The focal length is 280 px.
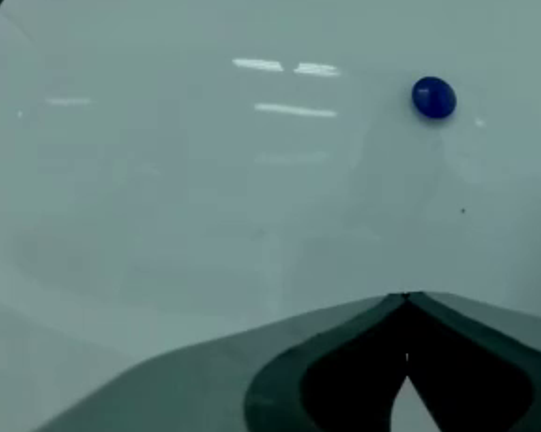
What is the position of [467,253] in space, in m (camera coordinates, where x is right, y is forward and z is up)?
(0.102, 0.128, -0.025)

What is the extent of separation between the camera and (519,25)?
0.134 meters

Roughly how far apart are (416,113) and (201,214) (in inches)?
5.23

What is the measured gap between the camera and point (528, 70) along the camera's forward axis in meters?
0.128

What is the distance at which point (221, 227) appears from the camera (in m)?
0.154

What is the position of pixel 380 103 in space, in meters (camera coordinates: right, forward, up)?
(0.061, 0.147, 0.065)

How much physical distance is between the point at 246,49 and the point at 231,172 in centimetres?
8.0

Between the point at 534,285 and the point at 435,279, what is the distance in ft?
0.219

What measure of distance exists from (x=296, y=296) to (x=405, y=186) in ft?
0.263

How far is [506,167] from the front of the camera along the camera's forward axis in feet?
0.417

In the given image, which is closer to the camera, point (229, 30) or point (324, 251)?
point (324, 251)

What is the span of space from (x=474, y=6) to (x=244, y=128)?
205mm

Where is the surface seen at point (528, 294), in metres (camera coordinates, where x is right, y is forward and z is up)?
(0.140, 0.118, -0.055)

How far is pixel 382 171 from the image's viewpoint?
14.2 cm

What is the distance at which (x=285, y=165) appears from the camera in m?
0.152

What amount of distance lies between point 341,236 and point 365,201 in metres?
0.022

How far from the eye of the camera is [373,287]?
135mm

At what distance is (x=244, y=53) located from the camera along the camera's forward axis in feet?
0.545

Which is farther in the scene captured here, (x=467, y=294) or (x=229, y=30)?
(x=229, y=30)

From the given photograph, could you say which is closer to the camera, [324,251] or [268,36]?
[324,251]

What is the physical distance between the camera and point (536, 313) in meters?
0.115
